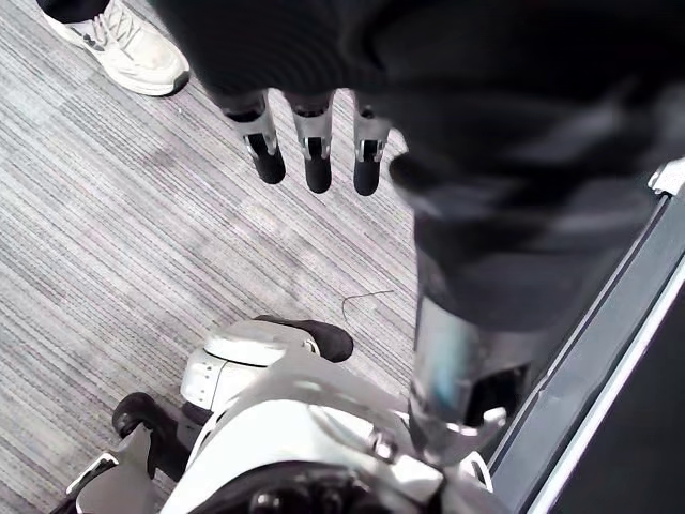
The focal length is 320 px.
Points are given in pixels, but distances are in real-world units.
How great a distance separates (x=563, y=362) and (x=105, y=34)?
0.862 metres

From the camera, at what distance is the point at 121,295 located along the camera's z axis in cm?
52.4

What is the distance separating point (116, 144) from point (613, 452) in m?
0.917

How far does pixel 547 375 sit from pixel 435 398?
510 mm

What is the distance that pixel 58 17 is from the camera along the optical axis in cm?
44.9

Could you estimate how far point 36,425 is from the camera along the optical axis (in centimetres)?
48.7

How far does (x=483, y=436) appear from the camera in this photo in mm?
89

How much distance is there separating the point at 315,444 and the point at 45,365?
24.39 inches

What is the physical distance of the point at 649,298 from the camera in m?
0.517

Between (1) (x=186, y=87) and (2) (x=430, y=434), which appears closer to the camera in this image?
(2) (x=430, y=434)

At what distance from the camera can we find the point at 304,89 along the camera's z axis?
0.075 meters

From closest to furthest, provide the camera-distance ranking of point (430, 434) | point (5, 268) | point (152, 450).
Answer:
point (430, 434), point (152, 450), point (5, 268)

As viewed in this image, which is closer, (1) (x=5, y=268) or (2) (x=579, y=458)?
(2) (x=579, y=458)

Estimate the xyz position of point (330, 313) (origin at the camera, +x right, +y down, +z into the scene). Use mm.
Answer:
(-39, 83, 569)

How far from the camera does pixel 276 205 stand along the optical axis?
0.576 metres

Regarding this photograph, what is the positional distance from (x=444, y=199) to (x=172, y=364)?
1.915 ft

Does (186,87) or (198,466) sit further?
(186,87)

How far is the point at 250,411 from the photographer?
11.4cm

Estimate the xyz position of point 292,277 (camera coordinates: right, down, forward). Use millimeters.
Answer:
(-105, 21, 566)

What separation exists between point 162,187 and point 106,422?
1.258ft

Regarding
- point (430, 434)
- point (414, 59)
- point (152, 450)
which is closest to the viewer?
point (414, 59)

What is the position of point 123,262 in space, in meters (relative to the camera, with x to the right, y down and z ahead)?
(-0.374, -0.005, 0.529)

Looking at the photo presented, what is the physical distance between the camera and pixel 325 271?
0.575m
